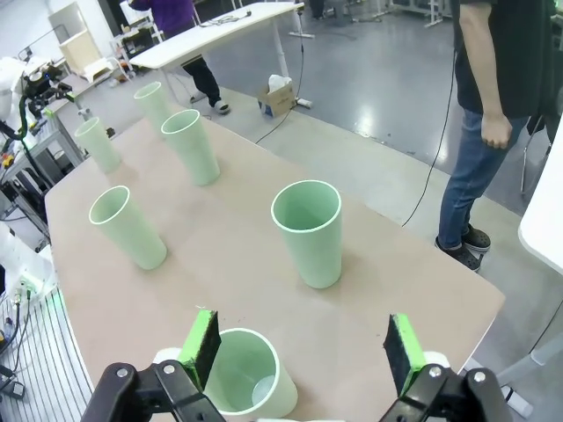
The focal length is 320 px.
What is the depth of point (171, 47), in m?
1.760
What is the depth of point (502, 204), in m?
1.549
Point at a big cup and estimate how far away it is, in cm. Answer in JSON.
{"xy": [251, 386], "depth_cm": 39.8}
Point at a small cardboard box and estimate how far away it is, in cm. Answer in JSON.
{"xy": [276, 103], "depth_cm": 237.6}
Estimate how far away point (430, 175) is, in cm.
179.7
